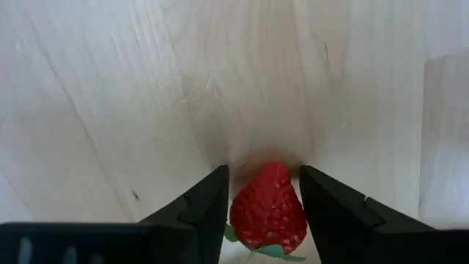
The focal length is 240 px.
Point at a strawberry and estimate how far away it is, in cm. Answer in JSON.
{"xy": [267, 209], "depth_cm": 8.8}
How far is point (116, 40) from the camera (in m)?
0.08
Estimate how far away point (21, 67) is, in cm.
8.4
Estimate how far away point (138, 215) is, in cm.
10.9
